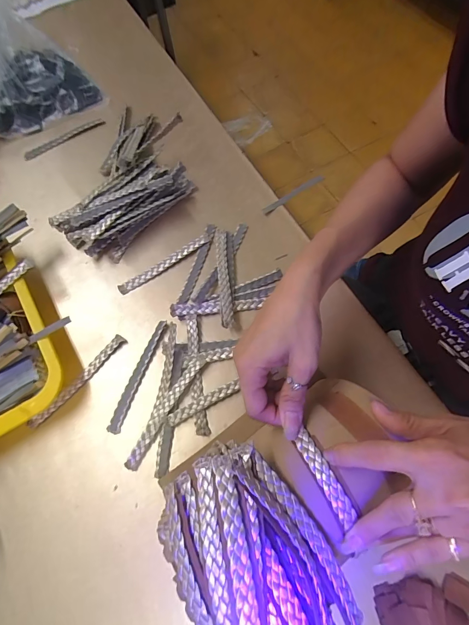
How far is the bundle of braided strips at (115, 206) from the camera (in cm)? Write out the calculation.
Edges: (72, 246), (185, 171)
Real size ≈ 18.5 cm
Apparent size = sqrt((185 - 72)^2 + (246 - 171)^2) = 136 px
Focal length ≈ 330 px
Depth = focal length * real size / apparent size = 330 * 18.5 / 136 = 44.9 cm
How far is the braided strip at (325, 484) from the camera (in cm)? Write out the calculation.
Edges: (299, 431), (353, 526)
Real size ≈ 8.1 cm
Apparent size = sqrt((353 - 299)^2 + (526 - 431)^2) = 109 px
Depth = focal length * real size / apparent size = 330 * 8.1 / 109 = 24.5 cm
